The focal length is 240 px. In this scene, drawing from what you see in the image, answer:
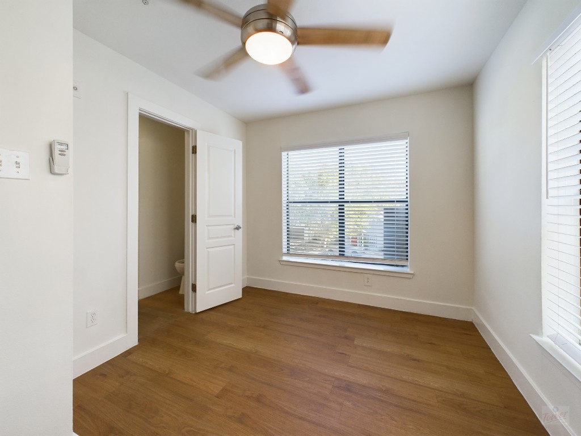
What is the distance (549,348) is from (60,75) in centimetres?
286

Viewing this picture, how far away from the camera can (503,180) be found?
6.03 ft

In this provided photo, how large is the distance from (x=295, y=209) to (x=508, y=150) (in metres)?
2.37

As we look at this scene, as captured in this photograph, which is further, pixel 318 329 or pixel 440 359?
pixel 318 329

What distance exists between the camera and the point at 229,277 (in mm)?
3102

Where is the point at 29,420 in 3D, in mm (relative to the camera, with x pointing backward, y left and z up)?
(-1035, 1144, -888)

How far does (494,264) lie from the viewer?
2.02 meters

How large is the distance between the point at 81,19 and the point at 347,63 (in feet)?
6.74

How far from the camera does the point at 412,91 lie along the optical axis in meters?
2.68

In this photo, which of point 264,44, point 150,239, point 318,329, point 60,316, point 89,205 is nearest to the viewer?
point 60,316

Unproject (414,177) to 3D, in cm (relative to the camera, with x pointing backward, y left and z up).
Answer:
(-278, -146, 48)

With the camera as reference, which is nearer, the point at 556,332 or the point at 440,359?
the point at 556,332

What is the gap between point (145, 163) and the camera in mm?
3410

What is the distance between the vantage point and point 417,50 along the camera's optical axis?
1.99m

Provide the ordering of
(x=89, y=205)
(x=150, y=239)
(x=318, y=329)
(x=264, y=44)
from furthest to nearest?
(x=150, y=239), (x=318, y=329), (x=89, y=205), (x=264, y=44)

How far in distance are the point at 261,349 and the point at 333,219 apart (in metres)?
1.85

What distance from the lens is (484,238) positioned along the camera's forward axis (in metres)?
2.24

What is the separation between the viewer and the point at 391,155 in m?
2.92

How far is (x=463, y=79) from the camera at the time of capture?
7.96ft

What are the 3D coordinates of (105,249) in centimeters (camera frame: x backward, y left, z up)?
(-195, 152, -26)

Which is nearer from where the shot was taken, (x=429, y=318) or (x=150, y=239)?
(x=429, y=318)

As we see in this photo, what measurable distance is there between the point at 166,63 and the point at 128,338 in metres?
2.51

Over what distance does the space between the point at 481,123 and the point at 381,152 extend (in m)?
0.98
